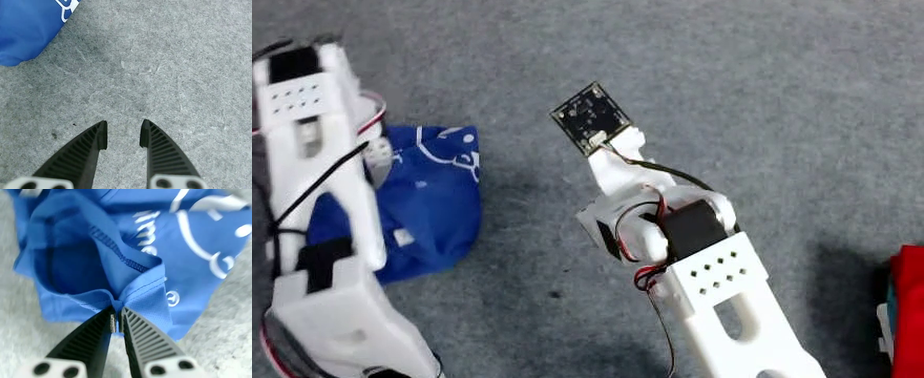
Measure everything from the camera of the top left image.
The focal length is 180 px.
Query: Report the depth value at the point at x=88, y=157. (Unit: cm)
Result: It's about 9.5 cm away.
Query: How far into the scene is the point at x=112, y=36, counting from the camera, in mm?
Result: 242 mm.
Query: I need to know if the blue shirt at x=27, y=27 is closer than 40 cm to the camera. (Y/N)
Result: Y.
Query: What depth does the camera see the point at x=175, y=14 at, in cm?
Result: Its depth is about 25.9 cm.
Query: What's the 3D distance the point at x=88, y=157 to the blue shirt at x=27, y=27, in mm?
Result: Around 168 mm, point to point.
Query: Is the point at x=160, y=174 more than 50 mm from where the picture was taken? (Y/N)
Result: Y.
